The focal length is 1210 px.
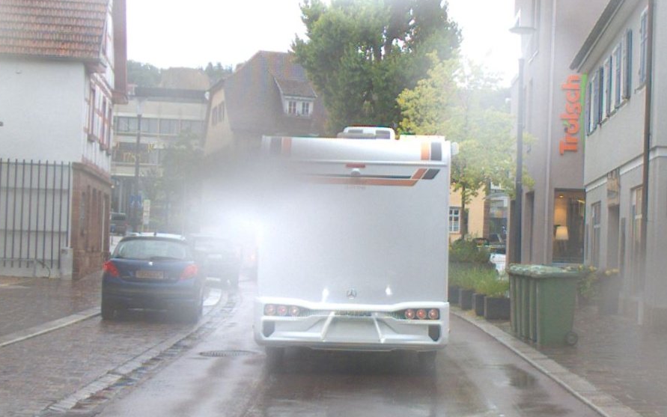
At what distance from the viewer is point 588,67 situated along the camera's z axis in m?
32.5

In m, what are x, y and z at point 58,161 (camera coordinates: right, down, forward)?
(-7.52, -1.22, 33.65)

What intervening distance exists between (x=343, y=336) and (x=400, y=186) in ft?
5.66

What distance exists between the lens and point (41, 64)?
110 ft

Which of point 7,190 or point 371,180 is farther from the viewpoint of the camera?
point 7,190

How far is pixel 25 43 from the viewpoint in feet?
111

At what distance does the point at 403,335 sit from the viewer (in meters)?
13.5

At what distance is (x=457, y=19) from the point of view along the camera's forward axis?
140 ft

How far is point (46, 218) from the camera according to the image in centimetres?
3357

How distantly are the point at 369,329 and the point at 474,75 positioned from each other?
17.9 m

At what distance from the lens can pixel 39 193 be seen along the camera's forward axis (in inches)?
1321

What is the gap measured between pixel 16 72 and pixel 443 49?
41.0 feet

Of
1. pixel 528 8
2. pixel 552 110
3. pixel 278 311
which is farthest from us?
pixel 528 8

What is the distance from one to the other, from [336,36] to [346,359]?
2551 cm

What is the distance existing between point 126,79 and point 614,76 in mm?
19847

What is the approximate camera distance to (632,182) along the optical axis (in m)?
24.9

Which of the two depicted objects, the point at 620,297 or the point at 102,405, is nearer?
the point at 102,405

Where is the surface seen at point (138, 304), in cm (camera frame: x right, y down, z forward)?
(-345, 162, 2163)

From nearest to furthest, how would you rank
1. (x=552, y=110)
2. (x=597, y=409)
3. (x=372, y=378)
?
(x=597, y=409)
(x=372, y=378)
(x=552, y=110)

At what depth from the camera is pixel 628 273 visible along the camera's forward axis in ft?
81.9

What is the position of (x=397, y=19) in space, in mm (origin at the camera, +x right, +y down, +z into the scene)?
(2122, -5965, 40050)

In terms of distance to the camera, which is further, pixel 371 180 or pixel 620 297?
pixel 620 297

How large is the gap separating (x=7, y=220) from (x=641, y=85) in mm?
18081
